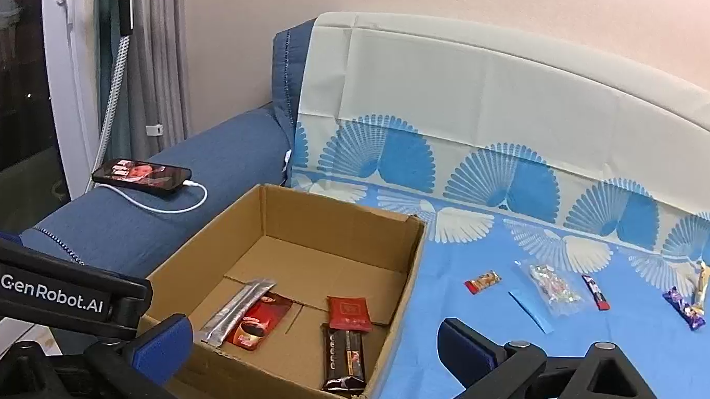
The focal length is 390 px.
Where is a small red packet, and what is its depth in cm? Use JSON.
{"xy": [348, 312], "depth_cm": 51.4}
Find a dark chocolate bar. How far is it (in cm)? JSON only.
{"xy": [346, 358], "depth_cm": 44.4}
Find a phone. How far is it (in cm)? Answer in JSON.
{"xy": [141, 177], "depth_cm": 55.8}
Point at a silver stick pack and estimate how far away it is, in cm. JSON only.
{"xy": [239, 310], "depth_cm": 50.0}
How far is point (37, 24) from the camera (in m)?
0.848
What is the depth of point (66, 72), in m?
0.971
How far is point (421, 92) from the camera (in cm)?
79.0
